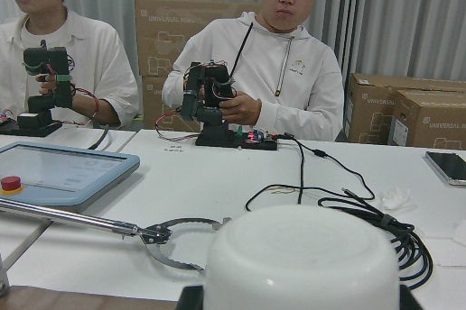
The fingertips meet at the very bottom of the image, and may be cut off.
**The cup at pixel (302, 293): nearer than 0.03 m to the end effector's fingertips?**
Nope

